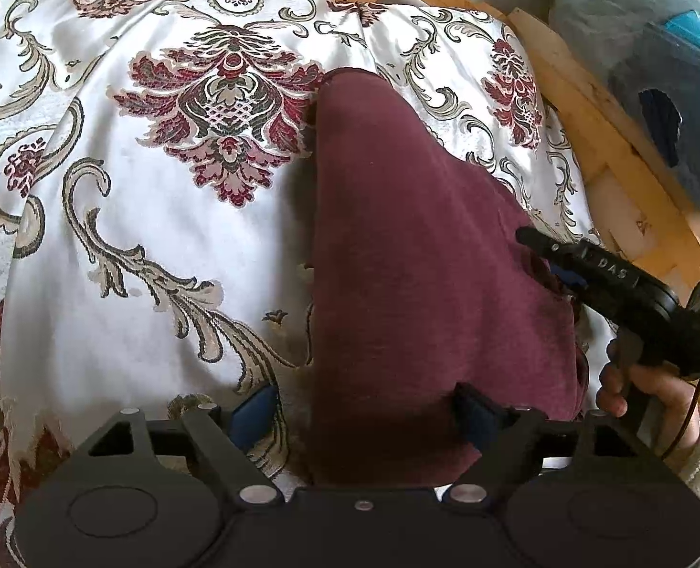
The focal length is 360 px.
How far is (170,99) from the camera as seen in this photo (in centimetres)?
19.1

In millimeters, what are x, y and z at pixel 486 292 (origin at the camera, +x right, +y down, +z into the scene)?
(69, 4, 174)

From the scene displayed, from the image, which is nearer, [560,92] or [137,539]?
[137,539]

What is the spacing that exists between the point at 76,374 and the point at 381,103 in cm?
21.9

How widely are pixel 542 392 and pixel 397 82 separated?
0.309 metres

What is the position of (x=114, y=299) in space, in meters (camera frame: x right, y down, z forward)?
(-0.103, 0.005, 0.132)

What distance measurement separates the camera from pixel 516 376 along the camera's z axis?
6.31 inches

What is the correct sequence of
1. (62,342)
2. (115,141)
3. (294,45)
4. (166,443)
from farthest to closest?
(294,45), (115,141), (62,342), (166,443)

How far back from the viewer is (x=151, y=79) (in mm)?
187

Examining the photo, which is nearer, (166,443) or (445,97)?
(166,443)

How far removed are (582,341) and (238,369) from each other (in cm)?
29.2

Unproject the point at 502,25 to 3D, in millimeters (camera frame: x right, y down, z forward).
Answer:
(218, -388, 392)

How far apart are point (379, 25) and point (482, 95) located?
0.149 meters

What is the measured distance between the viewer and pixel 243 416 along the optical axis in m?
0.115

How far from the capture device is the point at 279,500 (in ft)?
0.185

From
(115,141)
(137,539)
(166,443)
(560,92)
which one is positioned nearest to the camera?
(137,539)

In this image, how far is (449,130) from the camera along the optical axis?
341 mm

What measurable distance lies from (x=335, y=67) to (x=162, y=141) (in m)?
0.172

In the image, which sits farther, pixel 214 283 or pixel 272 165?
pixel 272 165

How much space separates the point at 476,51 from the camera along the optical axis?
14.70 inches

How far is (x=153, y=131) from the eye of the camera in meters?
0.178

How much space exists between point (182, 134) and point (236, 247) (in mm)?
84

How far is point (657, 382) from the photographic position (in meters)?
0.166
